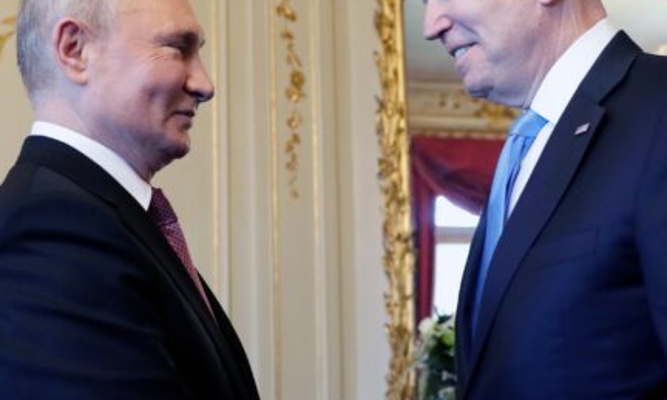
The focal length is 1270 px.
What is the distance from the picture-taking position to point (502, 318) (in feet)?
5.28

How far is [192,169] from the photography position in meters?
3.90

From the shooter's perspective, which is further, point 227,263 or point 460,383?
point 227,263

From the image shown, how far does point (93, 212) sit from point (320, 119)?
2609 millimetres

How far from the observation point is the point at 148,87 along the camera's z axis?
5.80 feet

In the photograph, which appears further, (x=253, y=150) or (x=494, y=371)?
(x=253, y=150)

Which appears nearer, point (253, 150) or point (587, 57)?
point (587, 57)

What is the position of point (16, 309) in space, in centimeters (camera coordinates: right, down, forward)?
(-37, 13, 148)

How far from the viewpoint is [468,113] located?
4.03 m

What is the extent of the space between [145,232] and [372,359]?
2506 mm

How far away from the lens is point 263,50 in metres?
4.06

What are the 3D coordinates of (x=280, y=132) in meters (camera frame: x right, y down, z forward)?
(-0.17, -0.22, 4.06)

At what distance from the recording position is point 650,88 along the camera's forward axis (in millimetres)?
1579

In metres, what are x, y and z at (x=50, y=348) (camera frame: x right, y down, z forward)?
(-0.32, 0.17, 1.46)

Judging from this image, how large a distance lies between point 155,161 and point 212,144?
2130 mm

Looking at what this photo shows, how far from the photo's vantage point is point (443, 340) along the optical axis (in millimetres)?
3911

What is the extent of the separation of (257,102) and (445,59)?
615 millimetres

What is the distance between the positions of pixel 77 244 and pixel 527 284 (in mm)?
551

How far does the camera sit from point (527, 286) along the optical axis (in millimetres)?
1583

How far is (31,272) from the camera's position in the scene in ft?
4.91

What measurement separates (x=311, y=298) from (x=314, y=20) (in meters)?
0.91
